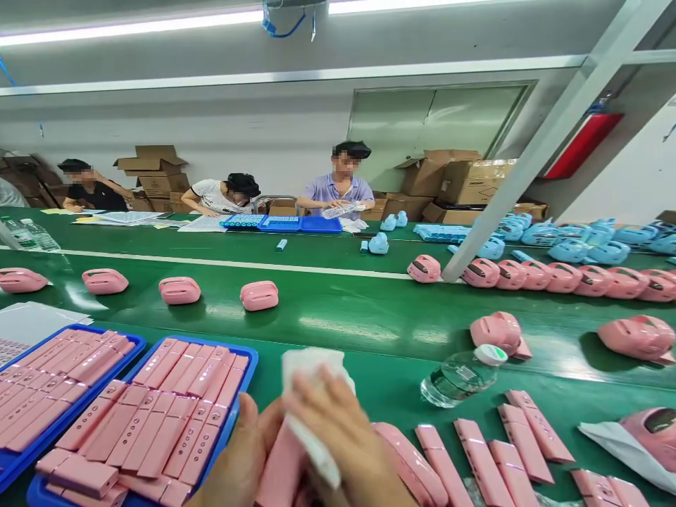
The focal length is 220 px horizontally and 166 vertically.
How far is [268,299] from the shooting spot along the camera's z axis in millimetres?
636

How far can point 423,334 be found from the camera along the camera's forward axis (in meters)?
0.70

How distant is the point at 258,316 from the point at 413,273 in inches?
24.72

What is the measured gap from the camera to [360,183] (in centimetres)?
163.6

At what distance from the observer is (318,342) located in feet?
1.96

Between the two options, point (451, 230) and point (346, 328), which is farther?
point (451, 230)

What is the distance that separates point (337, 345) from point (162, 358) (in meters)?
0.42

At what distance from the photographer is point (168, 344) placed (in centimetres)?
43.8

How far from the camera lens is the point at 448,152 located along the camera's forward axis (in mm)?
3038

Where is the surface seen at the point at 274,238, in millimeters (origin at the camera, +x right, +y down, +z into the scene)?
(-348, -113, 1163)

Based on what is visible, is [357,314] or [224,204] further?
[224,204]

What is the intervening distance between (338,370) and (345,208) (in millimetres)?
1168

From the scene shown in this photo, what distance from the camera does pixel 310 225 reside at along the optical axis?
140.7 centimetres

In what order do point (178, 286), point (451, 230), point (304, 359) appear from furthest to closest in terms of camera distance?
point (451, 230), point (178, 286), point (304, 359)

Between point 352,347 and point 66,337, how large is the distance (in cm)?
74.8

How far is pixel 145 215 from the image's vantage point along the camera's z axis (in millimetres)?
1274

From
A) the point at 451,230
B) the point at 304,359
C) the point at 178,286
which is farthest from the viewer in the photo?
the point at 451,230

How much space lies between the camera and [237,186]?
1.38 m

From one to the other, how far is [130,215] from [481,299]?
2.05m

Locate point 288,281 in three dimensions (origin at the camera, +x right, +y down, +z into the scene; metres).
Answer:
(-0.182, 0.134, 0.792)

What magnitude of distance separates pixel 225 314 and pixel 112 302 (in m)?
0.44

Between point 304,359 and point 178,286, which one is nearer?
point 304,359

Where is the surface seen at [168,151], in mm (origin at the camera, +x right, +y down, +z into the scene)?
(-2163, -1776, 2421)
